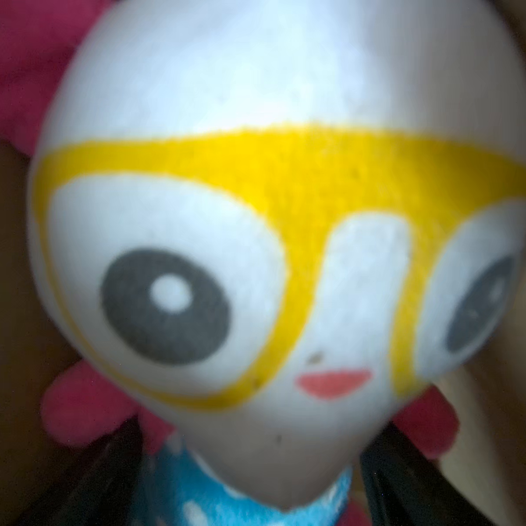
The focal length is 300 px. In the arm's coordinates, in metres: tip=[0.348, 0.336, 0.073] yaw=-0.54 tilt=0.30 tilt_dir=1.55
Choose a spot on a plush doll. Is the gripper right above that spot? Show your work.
Plush doll: pixel (283, 185)
Where the gripper would land: (241, 424)
Gap right in the image ≈ 0.012 m
Gap up in the image ≈ 0.069 m
Image right, in the arm's axes = (cos(yaw), sin(yaw)) = (cos(-0.54), sin(-0.54)) = (0.858, -0.514)
Image up, in the arm's axes = (-sin(yaw), cos(yaw)) = (0.514, 0.858)
Move = gap right × image right + gap up × image up = 0.012 × (0.858, -0.514) + 0.069 × (0.514, 0.858) = (0.046, 0.053) m
New position = tip + move = (0.348, 0.336) + (0.046, 0.053) = (0.394, 0.389) m
Length of the move = √(0.046² + 0.053²) = 0.070 m
Lined up (within 0.02 m)? 0.070 ≥ 0.02, so no
